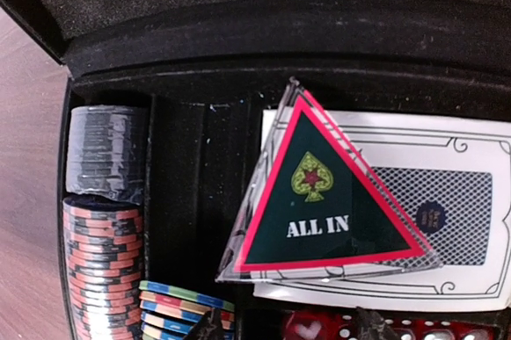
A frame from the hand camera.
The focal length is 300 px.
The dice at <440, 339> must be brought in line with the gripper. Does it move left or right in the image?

left

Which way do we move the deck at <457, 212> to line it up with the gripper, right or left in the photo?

left

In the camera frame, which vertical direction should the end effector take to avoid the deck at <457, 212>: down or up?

down

